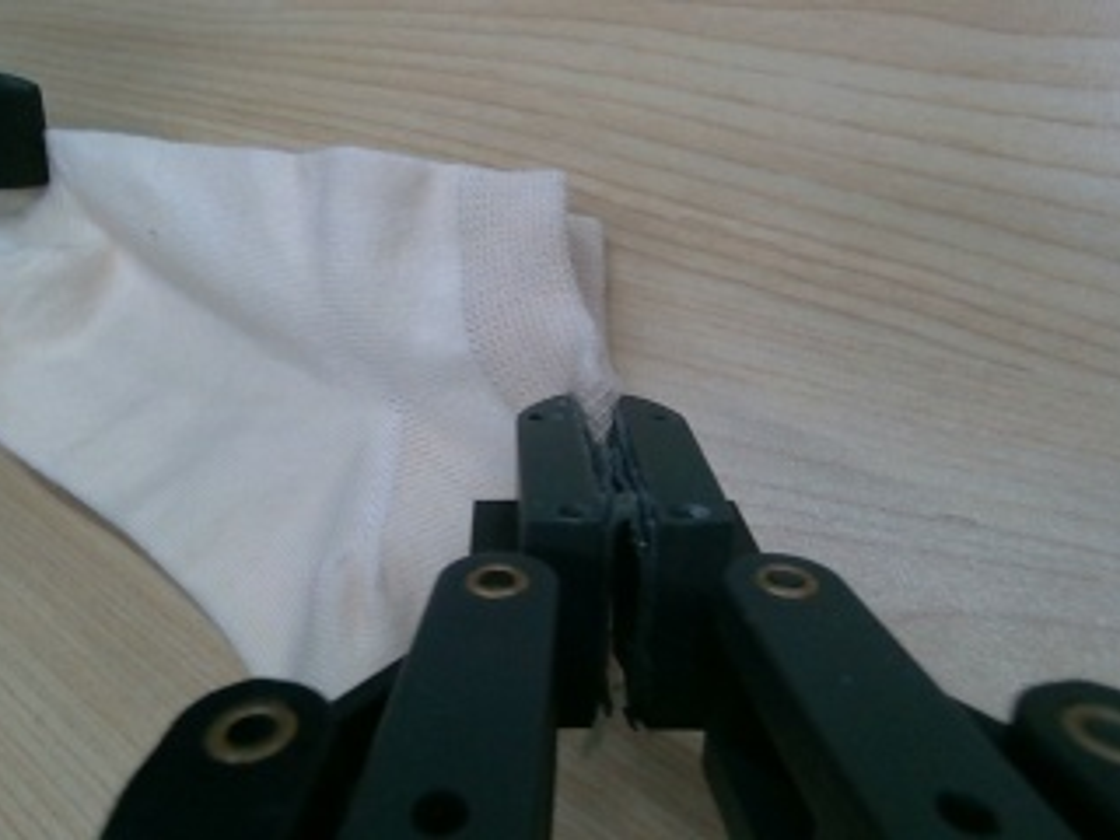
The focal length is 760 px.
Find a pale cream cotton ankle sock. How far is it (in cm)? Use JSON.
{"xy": [250, 330], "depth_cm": 15.5}
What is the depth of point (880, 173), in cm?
13.1
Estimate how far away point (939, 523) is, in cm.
10.3
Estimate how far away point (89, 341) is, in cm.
17.2
